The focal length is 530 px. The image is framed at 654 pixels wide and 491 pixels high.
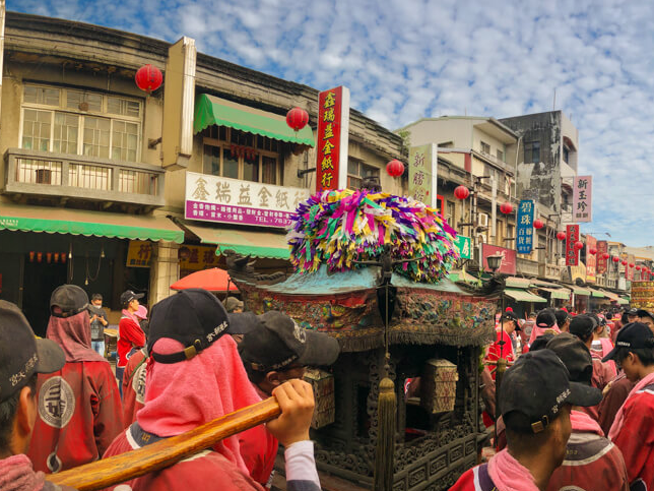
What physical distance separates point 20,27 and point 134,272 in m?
6.54

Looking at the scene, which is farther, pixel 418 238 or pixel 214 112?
pixel 214 112

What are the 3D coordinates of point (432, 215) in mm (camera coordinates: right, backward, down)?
(1016, -4995, -293)

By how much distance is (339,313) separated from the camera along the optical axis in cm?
422

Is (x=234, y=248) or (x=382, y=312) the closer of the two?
(x=382, y=312)

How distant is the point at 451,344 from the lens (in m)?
4.56

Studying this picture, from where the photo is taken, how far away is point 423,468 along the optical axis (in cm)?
446

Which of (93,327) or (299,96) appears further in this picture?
(299,96)

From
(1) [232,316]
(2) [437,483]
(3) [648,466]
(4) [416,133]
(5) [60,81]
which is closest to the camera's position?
(3) [648,466]

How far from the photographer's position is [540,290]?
1108 inches

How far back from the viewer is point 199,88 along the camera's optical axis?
15.7 metres

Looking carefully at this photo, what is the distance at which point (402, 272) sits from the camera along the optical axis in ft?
15.4

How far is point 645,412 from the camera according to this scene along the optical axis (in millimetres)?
2874

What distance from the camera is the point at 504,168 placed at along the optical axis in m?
28.8

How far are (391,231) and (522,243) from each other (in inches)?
934

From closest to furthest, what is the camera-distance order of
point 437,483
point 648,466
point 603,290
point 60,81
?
point 648,466, point 437,483, point 60,81, point 603,290

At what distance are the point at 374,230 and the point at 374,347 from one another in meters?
1.00

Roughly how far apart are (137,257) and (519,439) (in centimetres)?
1458

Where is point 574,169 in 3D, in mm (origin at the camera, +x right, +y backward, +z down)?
(18374, -37252, -5673)

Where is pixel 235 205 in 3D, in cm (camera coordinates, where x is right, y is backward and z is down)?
(-252, -1550, -112)

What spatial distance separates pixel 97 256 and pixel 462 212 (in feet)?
52.8

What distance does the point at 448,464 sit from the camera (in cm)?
482

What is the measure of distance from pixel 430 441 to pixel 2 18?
12946 mm
